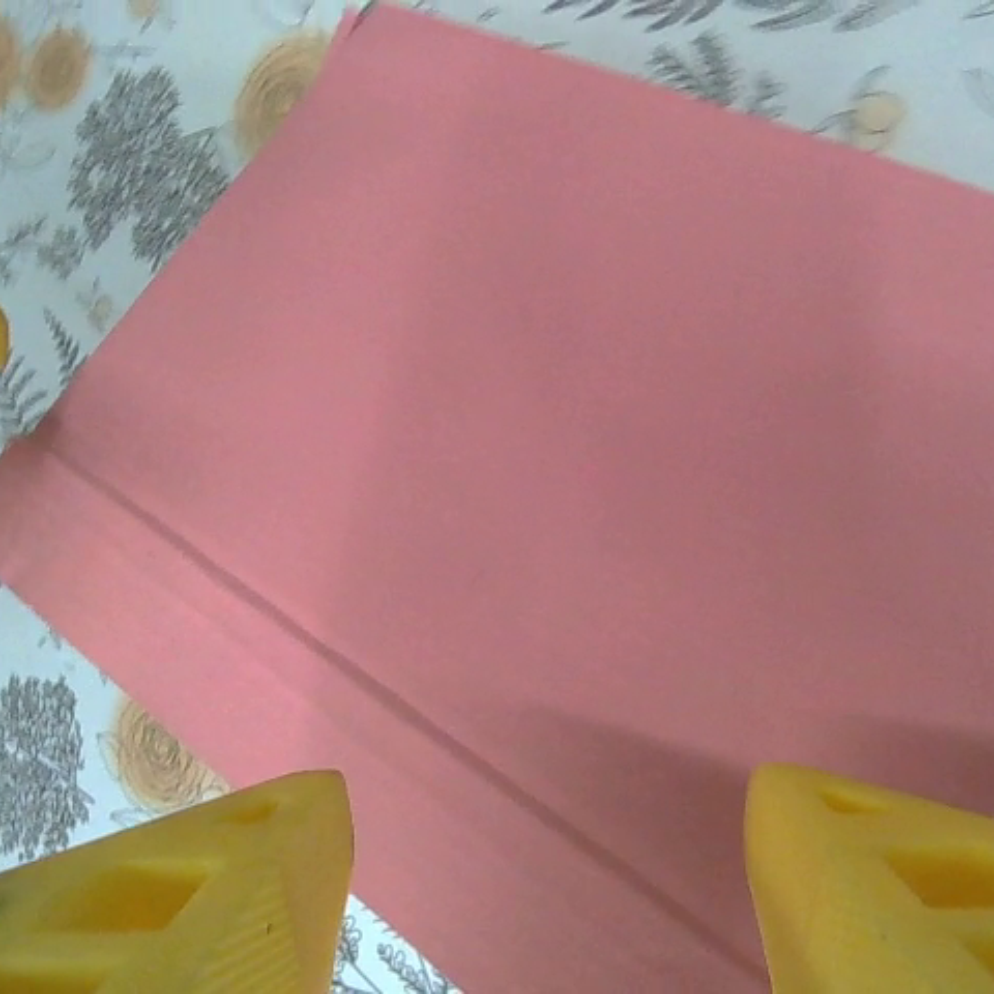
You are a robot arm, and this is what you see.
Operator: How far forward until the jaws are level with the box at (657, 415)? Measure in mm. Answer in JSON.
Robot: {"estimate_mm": 61}
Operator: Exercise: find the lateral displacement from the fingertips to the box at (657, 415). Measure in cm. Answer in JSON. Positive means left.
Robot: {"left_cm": -2.0}
